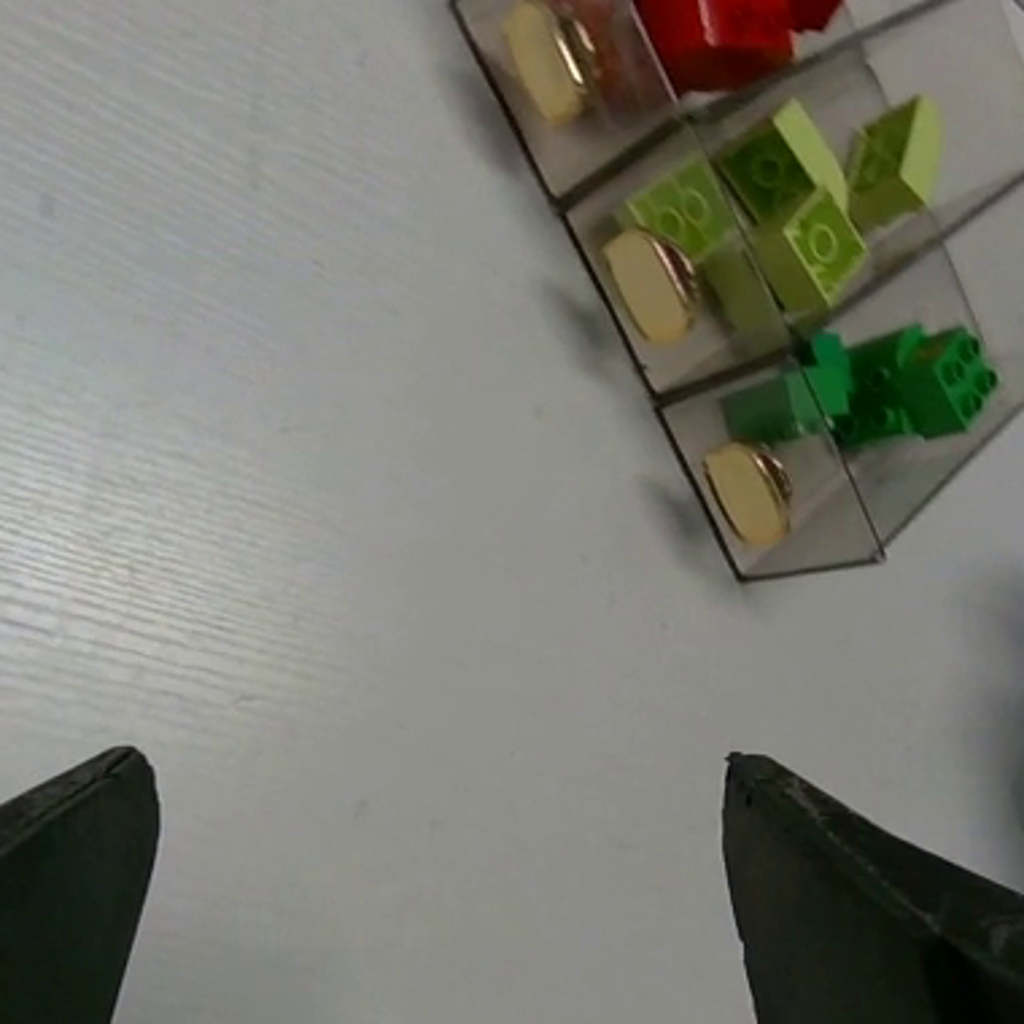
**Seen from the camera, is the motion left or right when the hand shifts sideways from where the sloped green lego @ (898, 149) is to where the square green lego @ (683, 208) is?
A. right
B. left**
B. left

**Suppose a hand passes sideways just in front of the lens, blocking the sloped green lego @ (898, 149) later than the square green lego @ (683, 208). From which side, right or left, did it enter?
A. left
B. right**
A. left

